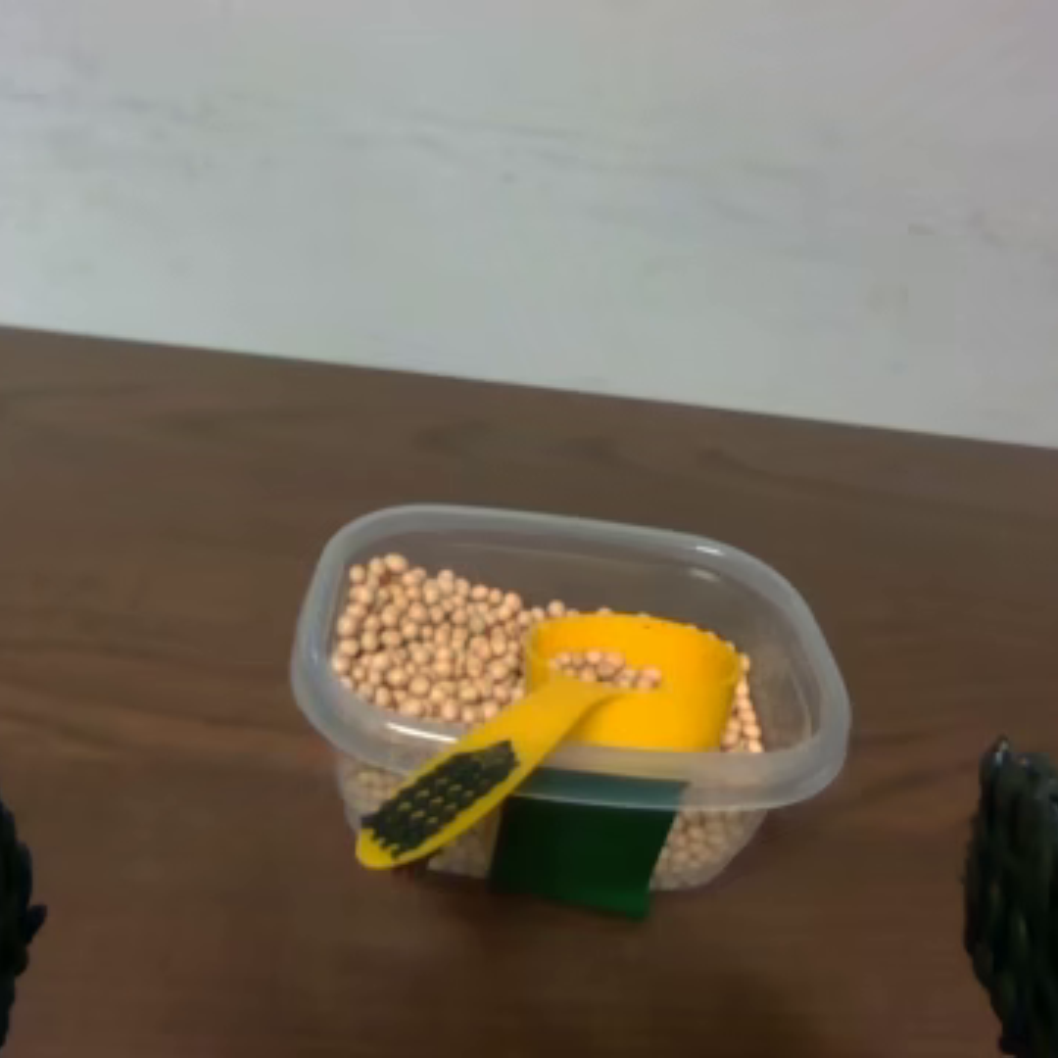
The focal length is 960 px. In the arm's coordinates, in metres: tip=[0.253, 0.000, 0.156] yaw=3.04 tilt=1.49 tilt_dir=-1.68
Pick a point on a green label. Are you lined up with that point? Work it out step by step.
Green label: pixel (580, 847)
Going straight down, the gripper lands: below the picture
Error right in the picture ≈ 0.043 m
Error up in the picture ≈ 0.125 m
Picture right, in the arm's axes = (cos(yaw), sin(yaw)) = (cos(3.04), sin(3.04)) = (-0.995, 0.101)
Picture up, in the arm's axes = (-sin(yaw), cos(yaw)) = (-0.101, -0.995)
Move = error right · picture right + error up · picture up = 0.043 · (-0.995, 0.101) + 0.125 · (-0.101, -0.995) = (-0.055, -0.120) m
New position = tip + move = (0.253, 0.000) + (-0.055, -0.120) = (0.198, -0.120) m
Distance to move = √((-0.055)² + (-0.120)²) = 0.132 m
Lined up (within 0.02 m)? 0.132 ≥ 0.02, so no
